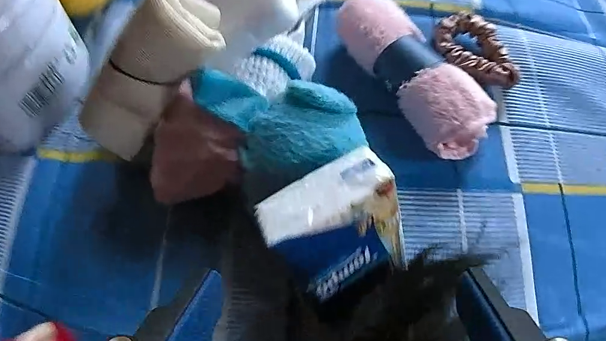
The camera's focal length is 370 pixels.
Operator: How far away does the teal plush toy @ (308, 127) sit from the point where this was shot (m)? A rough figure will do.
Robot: About 0.15 m.
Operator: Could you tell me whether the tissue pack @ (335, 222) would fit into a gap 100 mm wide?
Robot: Yes.
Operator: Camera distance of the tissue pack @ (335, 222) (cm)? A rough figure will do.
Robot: About 13 cm.
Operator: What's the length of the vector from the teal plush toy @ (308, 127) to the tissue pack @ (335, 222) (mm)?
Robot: About 45 mm.
